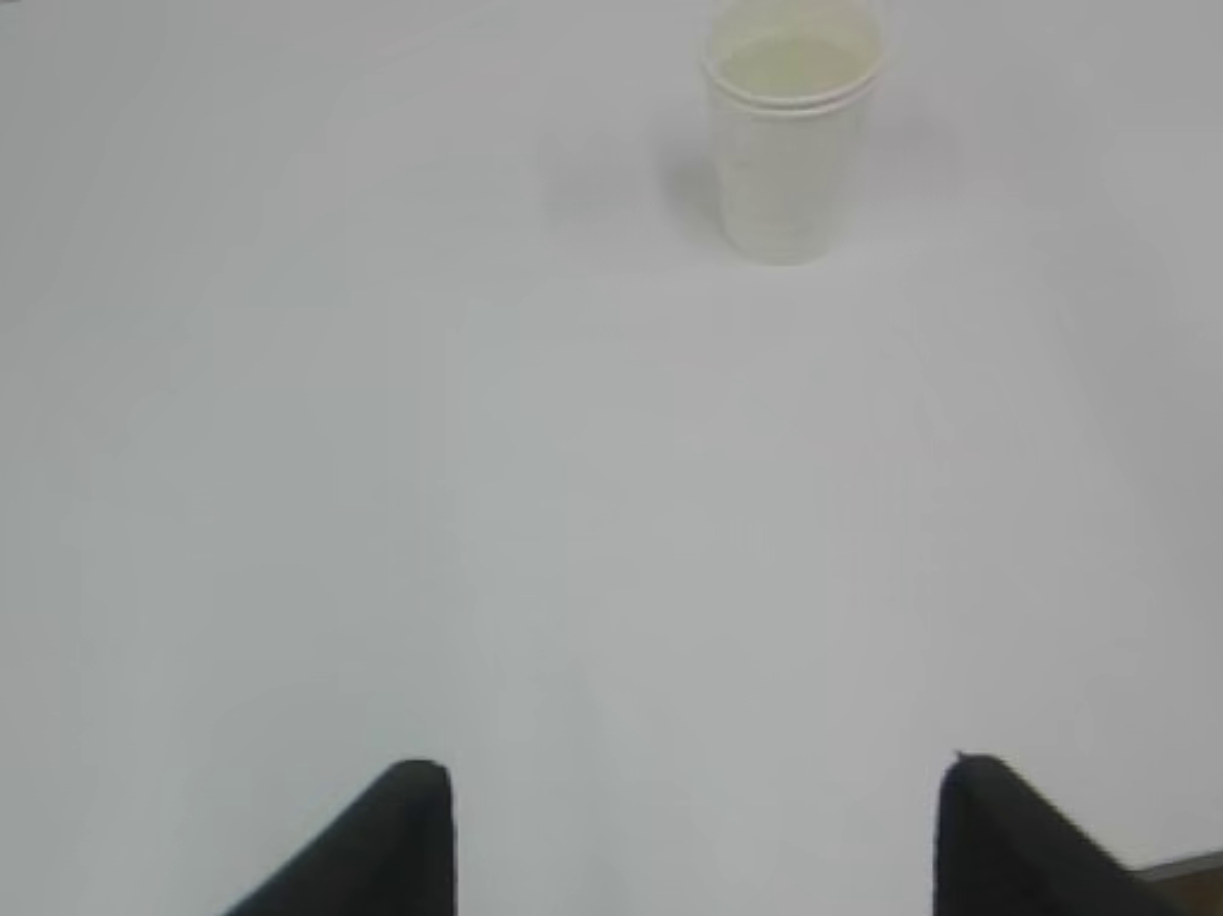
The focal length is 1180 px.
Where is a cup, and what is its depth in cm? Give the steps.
Pixel: (794, 65)
Edge pixels: (713, 131), (859, 131)
Size in the image = 859 - 713 = 146 px
Real size ≈ 5.5 cm
Distance from the camera = focal length * real size / size in the image = 1180 * 5.5 / 146 = 44.5 cm
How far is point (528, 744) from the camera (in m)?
0.365
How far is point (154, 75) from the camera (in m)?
0.567
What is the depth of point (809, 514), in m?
0.411
